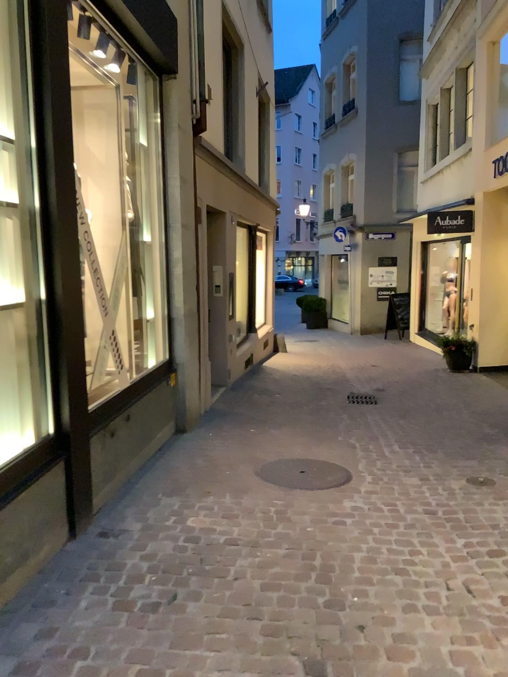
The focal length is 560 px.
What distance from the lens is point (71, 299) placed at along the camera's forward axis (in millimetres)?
2904

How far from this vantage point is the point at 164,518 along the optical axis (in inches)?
127

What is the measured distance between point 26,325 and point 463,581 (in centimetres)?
244

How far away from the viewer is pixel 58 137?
2764 millimetres

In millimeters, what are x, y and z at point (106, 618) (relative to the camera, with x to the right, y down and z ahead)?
(-590, 1156, 2256)

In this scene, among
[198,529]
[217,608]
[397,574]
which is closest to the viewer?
[217,608]

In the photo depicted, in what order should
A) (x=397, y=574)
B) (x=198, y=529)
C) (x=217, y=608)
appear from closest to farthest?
(x=217, y=608) < (x=397, y=574) < (x=198, y=529)

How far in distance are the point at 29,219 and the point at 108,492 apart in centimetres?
176

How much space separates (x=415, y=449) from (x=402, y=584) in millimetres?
2274

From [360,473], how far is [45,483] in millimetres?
2281

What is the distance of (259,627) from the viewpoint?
87.8 inches

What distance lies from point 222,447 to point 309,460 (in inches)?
31.3

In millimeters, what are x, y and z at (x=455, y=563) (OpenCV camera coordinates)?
(994, 1143, 2764)

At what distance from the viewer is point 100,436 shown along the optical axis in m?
3.43

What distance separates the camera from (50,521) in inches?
109

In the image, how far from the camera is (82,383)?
3064mm

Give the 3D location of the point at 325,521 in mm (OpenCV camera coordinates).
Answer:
(419, 1098, 3246)

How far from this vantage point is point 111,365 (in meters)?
3.78

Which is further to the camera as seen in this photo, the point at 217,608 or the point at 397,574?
the point at 397,574

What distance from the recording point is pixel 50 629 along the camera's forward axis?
2.18 metres

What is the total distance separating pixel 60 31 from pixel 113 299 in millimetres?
1586
